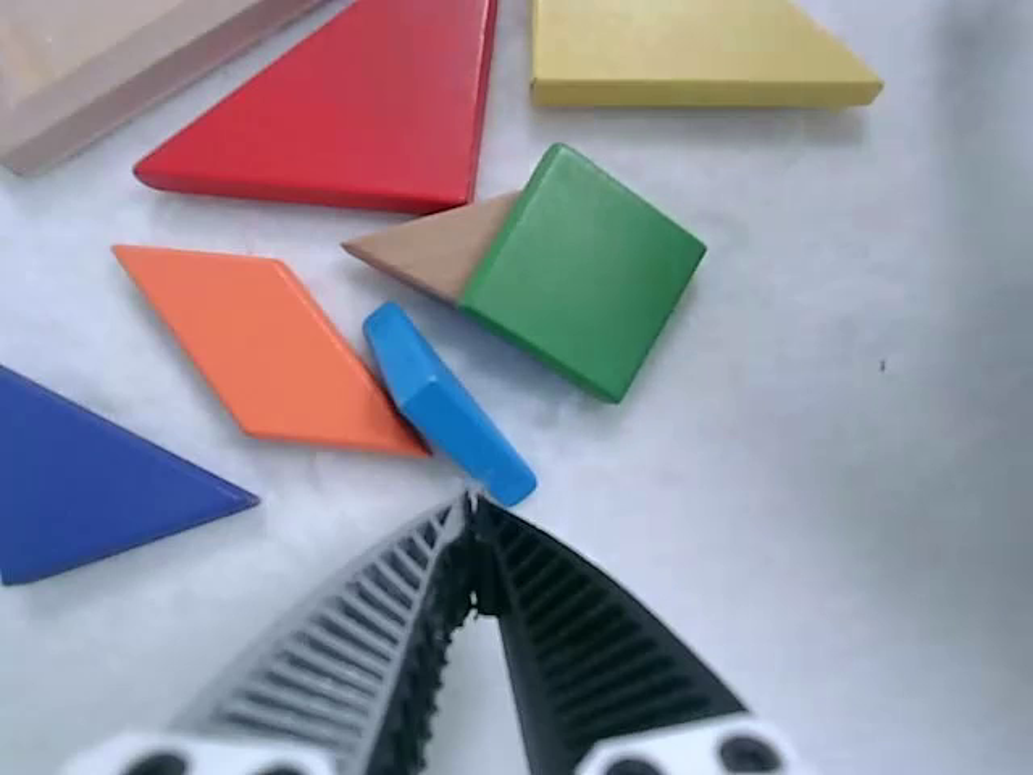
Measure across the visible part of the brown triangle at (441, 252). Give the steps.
Real size: about 1.8 cm
Endpoints: (431, 216), (456, 302)
Apparent size = sqrt((456 - 431)^2 + (302 - 216)^2) = 90 px
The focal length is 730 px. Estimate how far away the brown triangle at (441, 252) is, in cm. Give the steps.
Depth = focal length * real size / apparent size = 730 * 1.8 / 90 = 14.6 cm
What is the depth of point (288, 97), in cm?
14.9
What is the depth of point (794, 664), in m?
0.13
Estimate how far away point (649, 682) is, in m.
0.09
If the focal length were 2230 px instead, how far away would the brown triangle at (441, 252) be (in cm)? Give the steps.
Depth = focal length * real size / apparent size = 2230 * 1.8 / 90 = 44.6 cm
